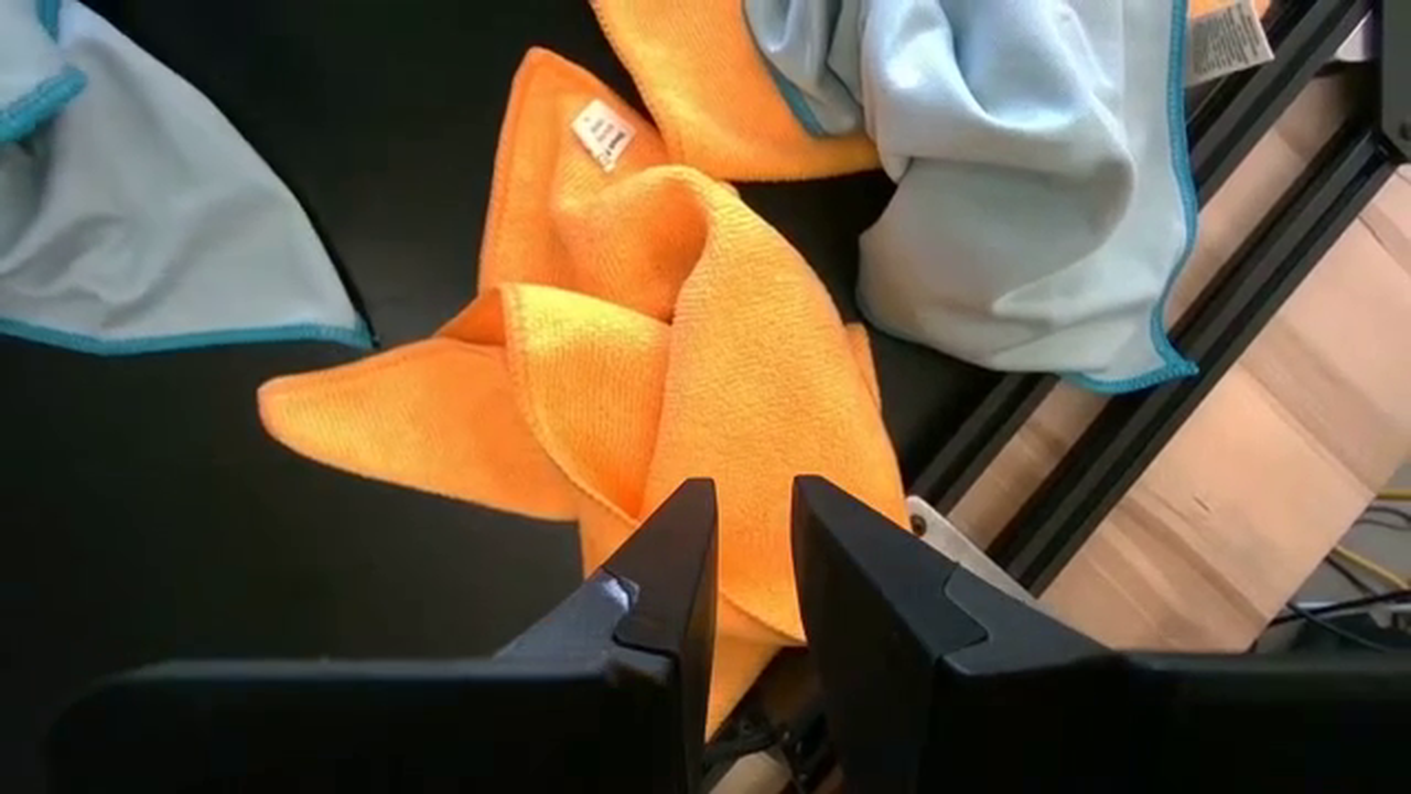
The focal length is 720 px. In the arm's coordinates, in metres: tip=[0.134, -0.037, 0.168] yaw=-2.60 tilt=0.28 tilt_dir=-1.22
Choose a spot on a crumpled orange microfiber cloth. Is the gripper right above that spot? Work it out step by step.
Crumpled orange microfiber cloth: at (662, 362)
Spot straight below the gripper: (715, 420)
Gap right in the image ≈ -0.018 m
Gap up in the image ≈ 0.019 m
Image right, in the arm's axes = (cos(yaw), sin(yaw)) = (cos(-2.60), sin(-2.60)) = (-0.857, -0.516)
Image up, in the arm's axes = (-sin(yaw), cos(yaw)) = (0.516, -0.857)
Move = gap right · image right + gap up · image up = -0.018 · (-0.857, -0.516) + 0.019 · (0.516, -0.857) = (0.025, -0.007) m
Goal = tip + move = (0.134, -0.037) + (0.025, -0.007) = (0.159, -0.044) m
Distance to move = √(0.025² + (-0.007)²) = 0.026 m
Lined up (within 0.02 m)? 0.026 ≥ 0.02, so no
